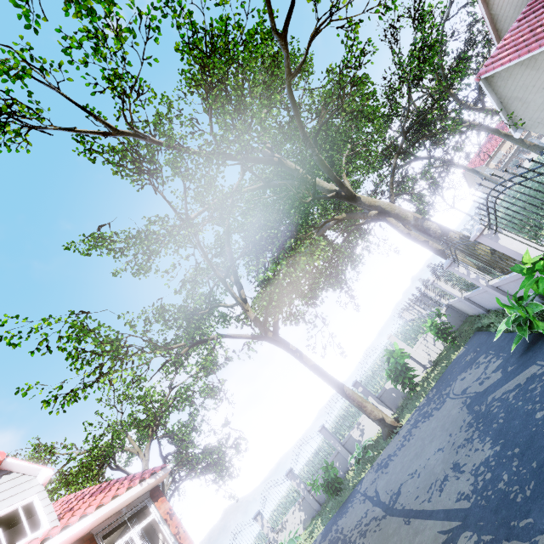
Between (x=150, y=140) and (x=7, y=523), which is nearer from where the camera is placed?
(x=7, y=523)

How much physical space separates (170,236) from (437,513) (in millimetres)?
11274

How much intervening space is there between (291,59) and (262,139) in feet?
98.2

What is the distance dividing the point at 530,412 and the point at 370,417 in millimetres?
8951

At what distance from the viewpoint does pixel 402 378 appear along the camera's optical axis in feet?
40.0

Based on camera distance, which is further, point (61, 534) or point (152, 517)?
point (152, 517)

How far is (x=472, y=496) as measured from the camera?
5.03 meters

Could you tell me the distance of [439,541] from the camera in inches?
198

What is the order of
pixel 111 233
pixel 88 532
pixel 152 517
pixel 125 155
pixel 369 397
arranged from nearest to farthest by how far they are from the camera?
pixel 88 532
pixel 152 517
pixel 125 155
pixel 111 233
pixel 369 397

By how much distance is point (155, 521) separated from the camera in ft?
34.9

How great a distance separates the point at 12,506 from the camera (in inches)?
312

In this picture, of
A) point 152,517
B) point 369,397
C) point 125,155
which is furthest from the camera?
point 369,397

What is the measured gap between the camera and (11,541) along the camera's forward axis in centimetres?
870

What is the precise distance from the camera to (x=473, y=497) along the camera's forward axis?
4992 mm

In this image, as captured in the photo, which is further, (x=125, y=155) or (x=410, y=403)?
(x=410, y=403)

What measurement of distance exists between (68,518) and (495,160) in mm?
86356

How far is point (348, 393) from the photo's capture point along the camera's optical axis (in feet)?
44.4

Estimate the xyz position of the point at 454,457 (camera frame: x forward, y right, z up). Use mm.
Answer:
(6473, 4339, -4420)

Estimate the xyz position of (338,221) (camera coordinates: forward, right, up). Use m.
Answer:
(12.77, 3.13, 2.37)

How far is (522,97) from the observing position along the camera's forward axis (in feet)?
49.4

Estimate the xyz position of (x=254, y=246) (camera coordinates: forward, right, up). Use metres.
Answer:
(16.58, -1.06, 1.58)

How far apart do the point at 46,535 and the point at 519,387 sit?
12880 millimetres

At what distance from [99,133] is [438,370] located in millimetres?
17592
